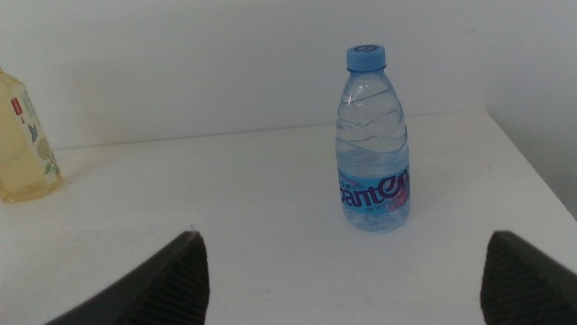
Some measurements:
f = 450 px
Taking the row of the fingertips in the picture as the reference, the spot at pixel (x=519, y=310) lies below it.
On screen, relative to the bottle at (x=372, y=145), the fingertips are lower.
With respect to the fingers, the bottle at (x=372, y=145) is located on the right.
